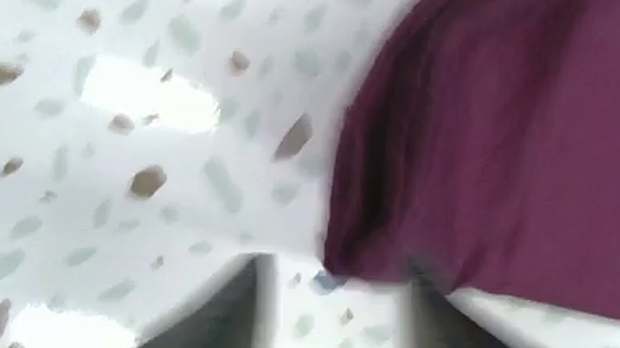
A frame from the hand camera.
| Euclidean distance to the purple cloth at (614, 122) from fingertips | 25.8 cm. |
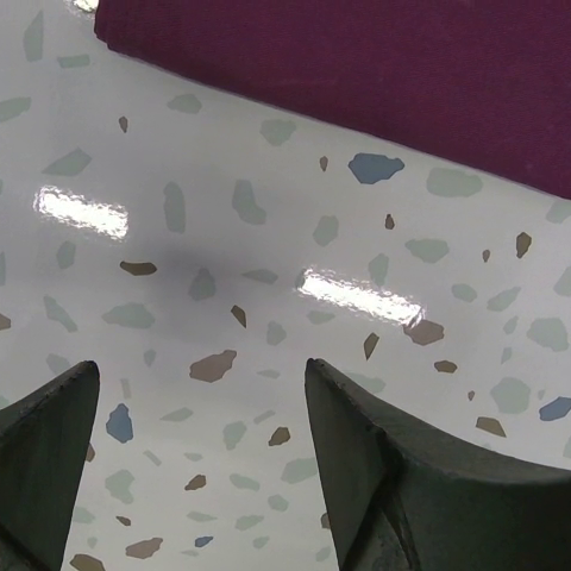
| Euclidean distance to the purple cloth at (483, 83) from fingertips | 13.0 cm. |
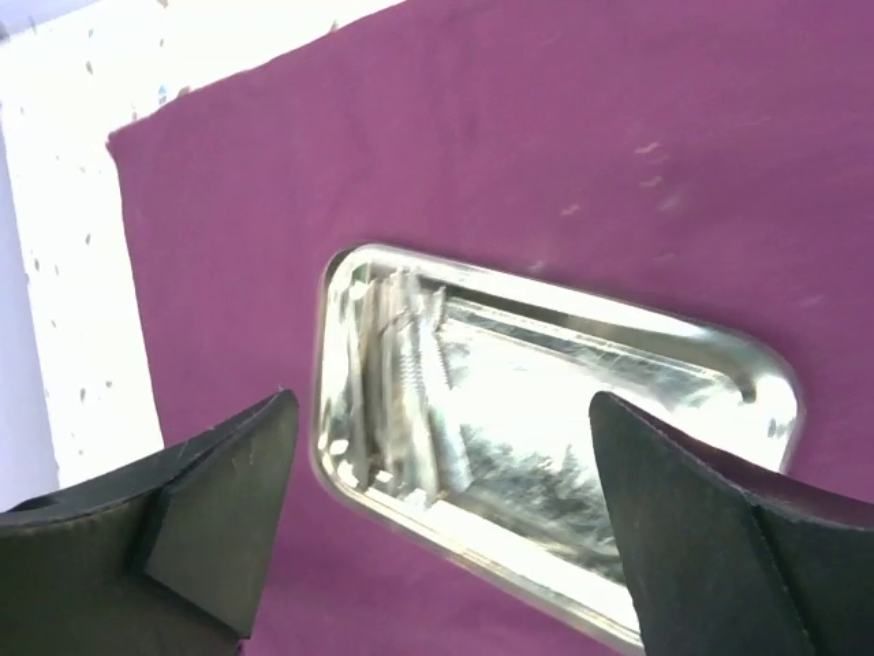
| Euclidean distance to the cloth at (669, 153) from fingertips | 15.0 cm. |
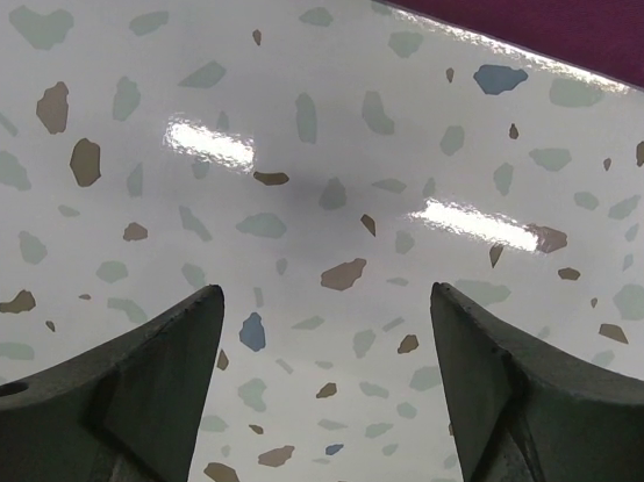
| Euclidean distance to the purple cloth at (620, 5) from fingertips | 13.9 cm. |
